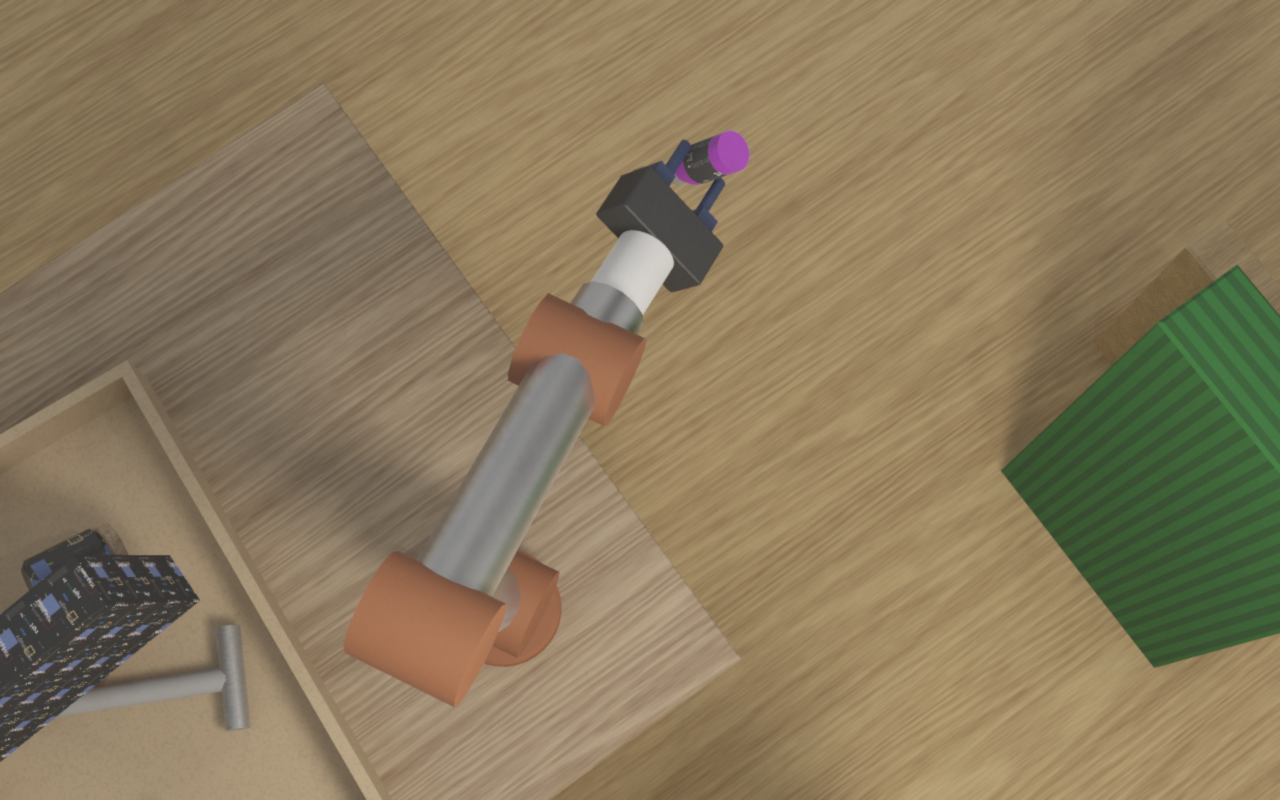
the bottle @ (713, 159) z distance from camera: 1.79 meters
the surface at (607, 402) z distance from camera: 1.66 meters
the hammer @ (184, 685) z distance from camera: 1.87 meters
